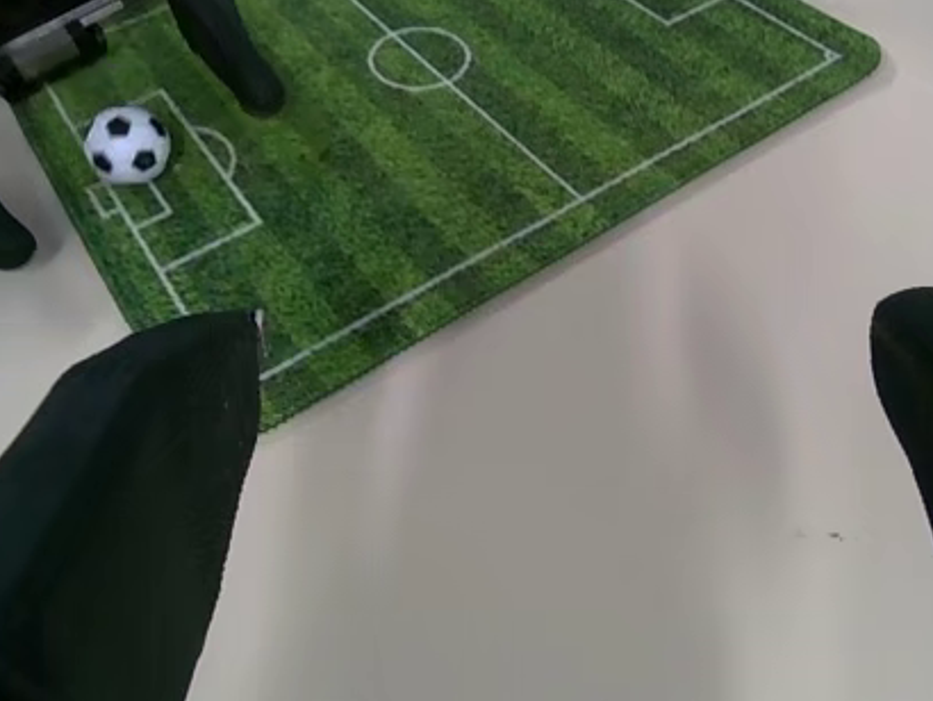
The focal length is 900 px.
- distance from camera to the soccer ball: 26 centimeters.
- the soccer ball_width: 2 centimeters.
